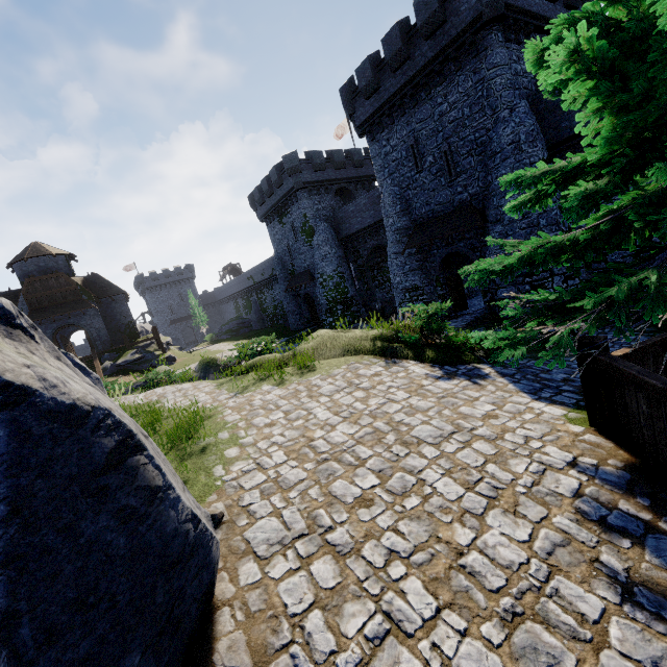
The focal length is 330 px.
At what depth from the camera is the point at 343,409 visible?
655 centimetres

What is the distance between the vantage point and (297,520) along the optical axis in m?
3.99

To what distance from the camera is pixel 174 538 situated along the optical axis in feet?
7.64

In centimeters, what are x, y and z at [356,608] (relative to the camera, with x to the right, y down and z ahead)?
(21, 247, 300)

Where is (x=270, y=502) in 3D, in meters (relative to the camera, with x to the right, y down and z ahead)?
(-0.82, 2.19, 4.31)

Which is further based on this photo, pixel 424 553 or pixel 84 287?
pixel 84 287

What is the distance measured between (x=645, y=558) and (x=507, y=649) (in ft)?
5.38

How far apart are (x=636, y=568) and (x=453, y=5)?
22616 mm

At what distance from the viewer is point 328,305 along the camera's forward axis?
33.7 m

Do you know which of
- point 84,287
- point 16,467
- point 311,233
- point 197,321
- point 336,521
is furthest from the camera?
point 197,321

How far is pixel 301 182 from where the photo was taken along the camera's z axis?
104 feet

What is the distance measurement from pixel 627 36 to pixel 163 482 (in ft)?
20.0

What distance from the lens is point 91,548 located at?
176cm

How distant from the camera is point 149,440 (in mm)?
2656

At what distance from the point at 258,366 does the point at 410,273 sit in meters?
16.0

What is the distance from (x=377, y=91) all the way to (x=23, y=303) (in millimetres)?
37743

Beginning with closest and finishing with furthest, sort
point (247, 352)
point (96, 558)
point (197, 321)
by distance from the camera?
point (96, 558)
point (247, 352)
point (197, 321)

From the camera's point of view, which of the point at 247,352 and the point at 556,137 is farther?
the point at 556,137

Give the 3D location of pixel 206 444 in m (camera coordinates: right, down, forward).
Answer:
(-2.28, 2.00, 6.01)

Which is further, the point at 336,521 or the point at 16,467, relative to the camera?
the point at 336,521

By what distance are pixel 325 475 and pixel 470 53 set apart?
2128 cm

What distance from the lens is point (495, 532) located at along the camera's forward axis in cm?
353

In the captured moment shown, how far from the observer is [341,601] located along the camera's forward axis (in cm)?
306
